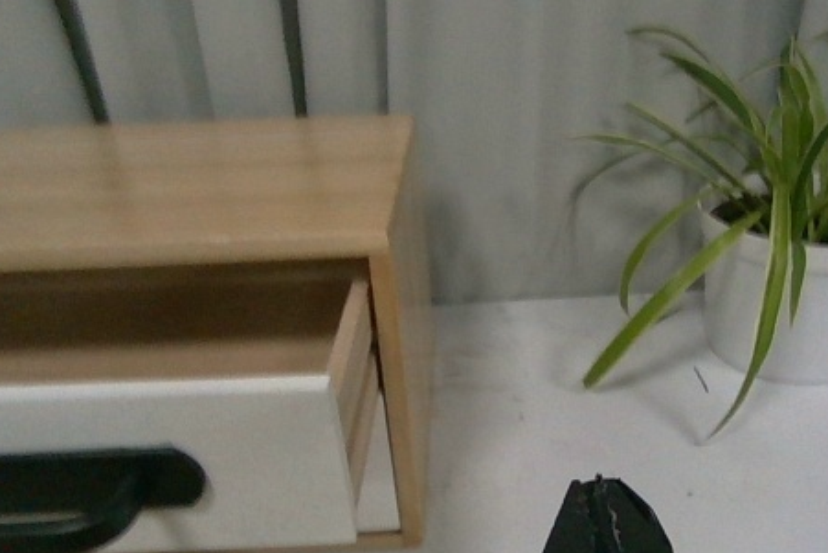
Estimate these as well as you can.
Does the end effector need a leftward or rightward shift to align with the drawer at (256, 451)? Left
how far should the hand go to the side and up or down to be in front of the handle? Left by 172 millimeters, then down by 113 millimeters
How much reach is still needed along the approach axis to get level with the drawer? 136 millimeters
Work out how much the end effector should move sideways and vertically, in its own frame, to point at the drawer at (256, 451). Left by 101 millimeters, then down by 105 millimeters
